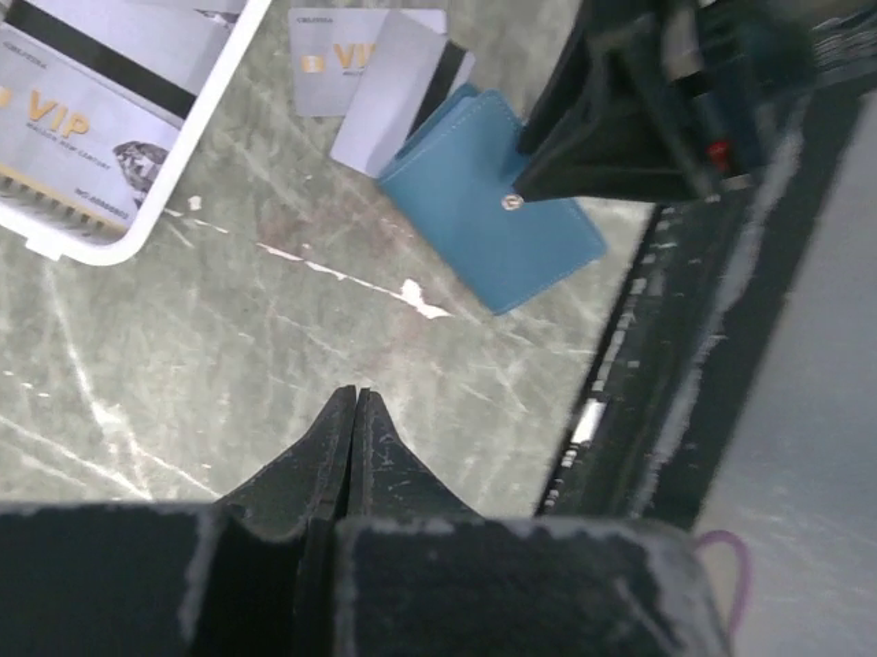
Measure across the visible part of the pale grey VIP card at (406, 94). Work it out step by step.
Real span ≈ 8.6 cm
Opposite edges: (370, 176), (434, 32)
Span in the image = sqrt((434 - 370)^2 + (176 - 32)^2) = 158 px
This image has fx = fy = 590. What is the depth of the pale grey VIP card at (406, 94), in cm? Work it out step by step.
Distance = focal length * real span / span in the image = 590 * 8.6 / 158 = 32.1 cm
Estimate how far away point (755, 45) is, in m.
0.17
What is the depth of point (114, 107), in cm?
27.4
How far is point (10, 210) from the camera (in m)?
0.25
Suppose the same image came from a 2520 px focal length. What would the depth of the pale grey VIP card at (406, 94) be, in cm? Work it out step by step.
Distance = focal length * real span / span in the image = 2520 * 8.6 / 158 = 137.2 cm
